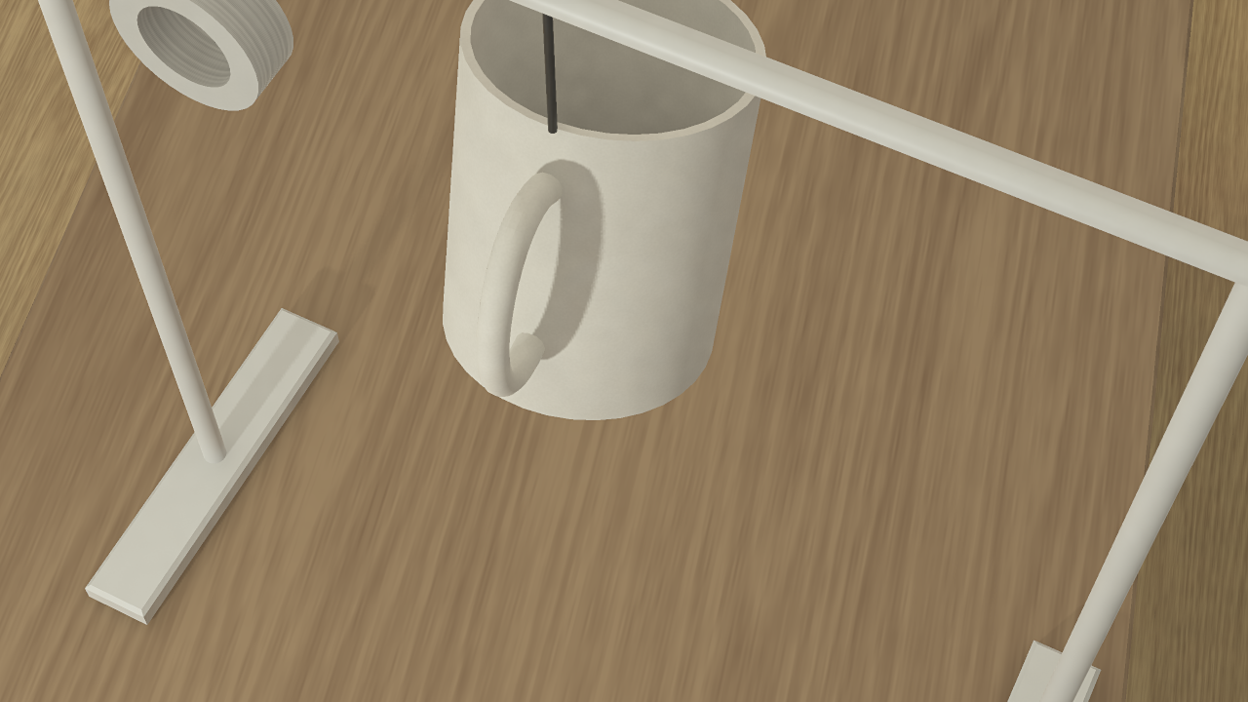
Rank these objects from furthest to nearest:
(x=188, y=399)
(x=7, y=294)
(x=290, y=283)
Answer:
1. (x=7, y=294)
2. (x=290, y=283)
3. (x=188, y=399)

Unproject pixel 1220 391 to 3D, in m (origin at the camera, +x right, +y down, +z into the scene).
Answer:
(0.152, 0.010, 0.519)

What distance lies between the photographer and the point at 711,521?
0.90 meters

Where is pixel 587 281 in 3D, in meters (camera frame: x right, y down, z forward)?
(-0.011, -0.021, 0.610)

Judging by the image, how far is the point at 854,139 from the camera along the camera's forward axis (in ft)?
3.32

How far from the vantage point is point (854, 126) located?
1.646 feet

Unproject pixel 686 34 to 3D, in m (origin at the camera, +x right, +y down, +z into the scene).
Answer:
(0.016, -0.080, 0.512)

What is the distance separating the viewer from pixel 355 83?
40.52 inches

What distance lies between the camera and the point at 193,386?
0.84m

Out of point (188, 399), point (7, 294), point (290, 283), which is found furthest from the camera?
point (7, 294)

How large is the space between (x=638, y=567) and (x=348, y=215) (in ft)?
0.77

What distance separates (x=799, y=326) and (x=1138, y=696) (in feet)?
3.18

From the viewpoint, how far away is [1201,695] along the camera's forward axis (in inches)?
70.53

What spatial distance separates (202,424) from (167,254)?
13.4cm

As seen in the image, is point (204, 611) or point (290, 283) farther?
point (290, 283)

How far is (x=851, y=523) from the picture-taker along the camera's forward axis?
0.90m

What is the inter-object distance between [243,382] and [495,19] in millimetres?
345

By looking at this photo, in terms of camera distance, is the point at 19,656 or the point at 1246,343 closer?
the point at 1246,343

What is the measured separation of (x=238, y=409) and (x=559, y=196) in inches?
14.60

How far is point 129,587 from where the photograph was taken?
34.23 inches

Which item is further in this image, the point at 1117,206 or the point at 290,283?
the point at 290,283

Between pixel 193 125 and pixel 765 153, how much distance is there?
0.28 meters

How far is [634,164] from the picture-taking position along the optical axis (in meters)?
0.58
